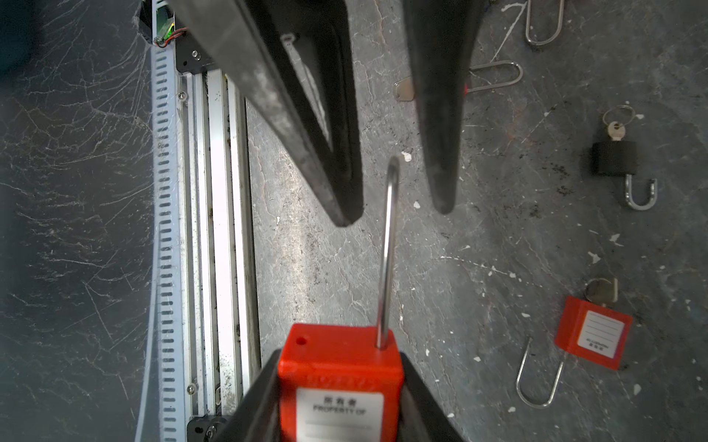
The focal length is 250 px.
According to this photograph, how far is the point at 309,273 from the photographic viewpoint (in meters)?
0.288

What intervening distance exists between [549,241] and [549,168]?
6.8 centimetres

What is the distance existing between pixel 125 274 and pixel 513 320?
46.6 cm

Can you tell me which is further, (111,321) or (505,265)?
(111,321)

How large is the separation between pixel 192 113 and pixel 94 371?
34.9 cm

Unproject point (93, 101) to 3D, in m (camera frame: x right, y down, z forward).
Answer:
(-0.362, -0.167, 0.368)

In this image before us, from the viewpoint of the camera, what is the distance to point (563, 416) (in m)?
0.231

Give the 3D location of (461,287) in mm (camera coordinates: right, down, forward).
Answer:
(126, 64, 255)

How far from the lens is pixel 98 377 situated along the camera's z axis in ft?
1.079

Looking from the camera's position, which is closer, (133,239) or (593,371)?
(593,371)

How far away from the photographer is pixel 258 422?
61 millimetres

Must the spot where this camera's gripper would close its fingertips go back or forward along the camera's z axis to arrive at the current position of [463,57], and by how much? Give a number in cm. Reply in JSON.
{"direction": "back", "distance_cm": 4.5}

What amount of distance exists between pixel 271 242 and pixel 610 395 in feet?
1.175

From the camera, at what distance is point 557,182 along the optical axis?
0.806 feet

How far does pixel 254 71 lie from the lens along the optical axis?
0.062 m

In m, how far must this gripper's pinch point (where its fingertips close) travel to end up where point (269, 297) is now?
0.219

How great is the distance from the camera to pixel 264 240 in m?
0.302

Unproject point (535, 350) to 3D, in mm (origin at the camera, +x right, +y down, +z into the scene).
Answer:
(190, 117, 239)

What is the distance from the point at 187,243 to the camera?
32.0 centimetres

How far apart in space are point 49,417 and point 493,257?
0.601 m

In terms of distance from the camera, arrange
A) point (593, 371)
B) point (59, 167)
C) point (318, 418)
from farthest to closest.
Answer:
1. point (59, 167)
2. point (593, 371)
3. point (318, 418)

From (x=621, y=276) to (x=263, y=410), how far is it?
1.073 ft

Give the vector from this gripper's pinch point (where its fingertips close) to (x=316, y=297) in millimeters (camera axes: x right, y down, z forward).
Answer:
(-25, 30, 190)

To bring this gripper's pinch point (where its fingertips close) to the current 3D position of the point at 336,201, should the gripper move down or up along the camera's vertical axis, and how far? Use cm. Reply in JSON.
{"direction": "up", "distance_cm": 5.6}

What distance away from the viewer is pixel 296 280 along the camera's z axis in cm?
29.0

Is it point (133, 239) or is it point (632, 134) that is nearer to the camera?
point (632, 134)

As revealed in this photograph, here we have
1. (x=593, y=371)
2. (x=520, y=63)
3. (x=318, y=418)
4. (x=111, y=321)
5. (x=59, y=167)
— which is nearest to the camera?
(x=318, y=418)
